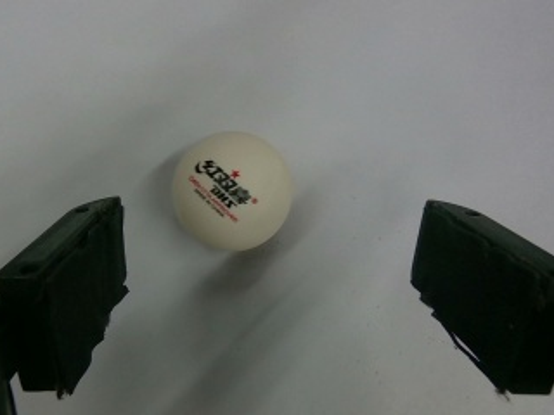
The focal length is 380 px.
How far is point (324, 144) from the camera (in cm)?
15.1
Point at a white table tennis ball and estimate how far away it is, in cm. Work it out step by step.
Position in the image: (231, 185)
Opposite edges: (173, 191), (291, 191)
Size in the image = 291 - 173 = 118 px
Real size: about 3.5 cm
Depth = focal length * real size / size in the image = 380 * 3.5 / 118 = 11.3 cm
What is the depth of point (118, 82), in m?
0.15
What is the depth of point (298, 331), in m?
0.14
